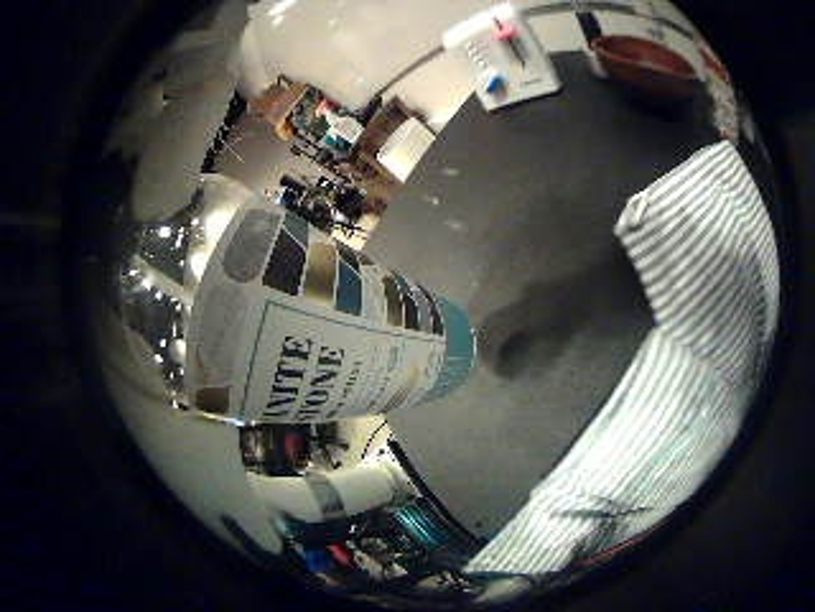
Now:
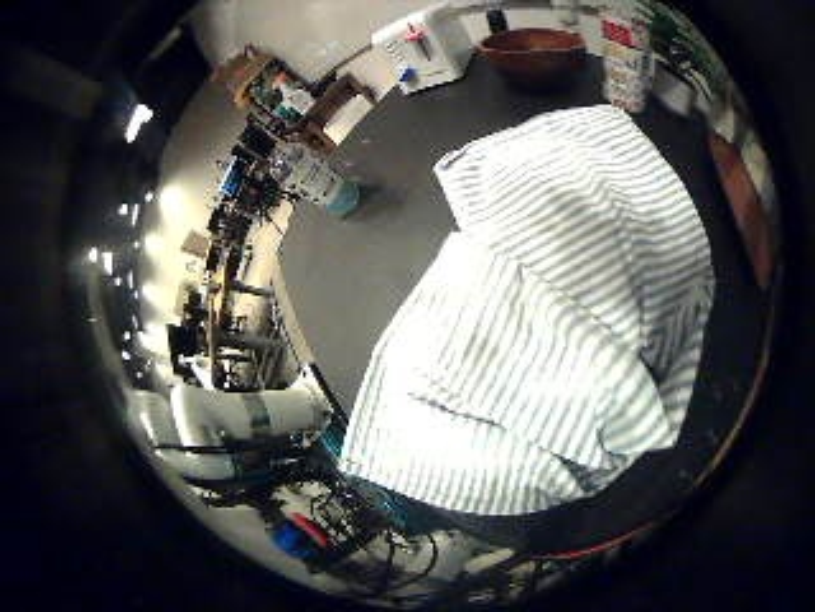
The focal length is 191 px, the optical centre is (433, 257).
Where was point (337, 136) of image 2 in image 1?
[397, 165]
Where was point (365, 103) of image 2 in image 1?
[420, 128]
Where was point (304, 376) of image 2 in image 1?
[380, 454]
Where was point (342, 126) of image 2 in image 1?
[402, 153]
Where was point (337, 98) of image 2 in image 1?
[387, 123]
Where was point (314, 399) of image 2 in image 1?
[395, 481]
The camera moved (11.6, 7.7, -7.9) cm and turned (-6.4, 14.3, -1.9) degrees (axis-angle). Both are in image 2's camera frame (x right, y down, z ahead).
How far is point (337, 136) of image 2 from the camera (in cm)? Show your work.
Match in image 1: (397, 165)
Lens distortion: too large to triangulate
Depth ≈ 81.4 cm
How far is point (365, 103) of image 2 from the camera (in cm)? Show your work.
Match in image 1: (420, 128)
Lens distortion: too large to triangulate
Depth ≈ 79.9 cm
